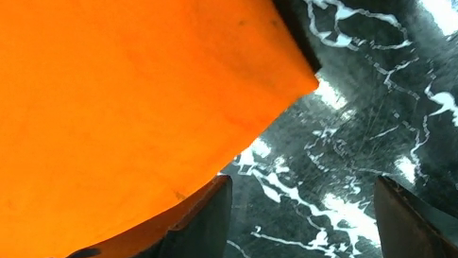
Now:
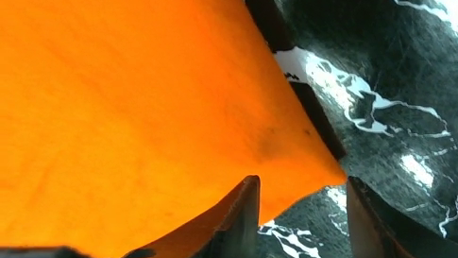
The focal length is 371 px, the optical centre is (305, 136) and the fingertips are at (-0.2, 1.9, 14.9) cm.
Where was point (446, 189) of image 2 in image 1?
[413, 109]
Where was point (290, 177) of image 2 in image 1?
[267, 89]
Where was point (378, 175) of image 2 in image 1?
[347, 95]
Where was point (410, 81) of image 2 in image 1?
out of view
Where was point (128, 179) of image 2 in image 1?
[110, 106]
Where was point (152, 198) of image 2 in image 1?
[134, 129]
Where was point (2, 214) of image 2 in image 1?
out of view
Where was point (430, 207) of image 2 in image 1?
[400, 131]
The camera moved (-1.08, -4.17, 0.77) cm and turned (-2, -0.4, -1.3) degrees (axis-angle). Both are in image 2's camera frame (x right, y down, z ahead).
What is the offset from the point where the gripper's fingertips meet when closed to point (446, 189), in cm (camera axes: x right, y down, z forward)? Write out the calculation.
Match in image 1: (413, 109)
Lens distortion: small
With the camera's turn undone = (413, 109) rotated by (2, 0.4, 1.3) degrees = (417, 98)
Parallax in y = 98 − 189 = -91 px
Pixels from centre = 98 − 136 = -38 px
Depth = (focal length × move down − pixels from centre × move ahead) ÷ parallax = (371 × (-4.17) − (-38) × 0.77) ÷ (-91) = (-1547.07 − (-29.26)) ÷ (-91) = -1517.81 ÷ (-91) = 16.7 cm
Right of the camera = (x − centre x) × depth ÷ focal length = (446 − 305) × 16.7 ÷ 371 = 6.3 cm
Down from the camera = (y − centre y) × depth ÷ focal length = (189 − 136) × 16.7 ÷ 371 = 2.4 cm
Offset = (right, down, depth) − fingertips = (6.3, 2.4, 16.7) − (-0.2, 1.9, 14.9) = (6.5, 0.5, 1.8) cm
Between the fingers? no
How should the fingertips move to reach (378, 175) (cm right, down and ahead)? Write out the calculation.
Match in image 1: (347, 95)
Lens distortion: small
With the camera's turn undone = (347, 95) rotated by (2, 0.4, 1.3) degrees = (351, 83)
Parallax in y = 83 − 175 = -92 px
Pixels from centre = 83 − 136 = -53 px
Depth = (focal length × move down − pixels from centre × move ahead) ÷ parallax = (371 × (-4.17) − (-53) × 0.77) ÷ (-92) = (-1547.07 − (-40.81)) ÷ (-92) = -1506.26 ÷ (-92) = 16.4 cm
Right of the camera = (x − centre x) × depth ÷ focal length = (378 − 305) × 16.4 ÷ 371 = 3.2 cm
Down from the camera = (y − centre y) × depth ÷ focal length = (175 − 136) × 16.4 ÷ 371 = 1.7 cm
Offset = (right, down, depth) − fingertips = (3.2, 1.7, 16.4) − (-0.2, 1.9, 14.9) = (3.4, -0.2, 1.5) cm
Between the fingers? maybe
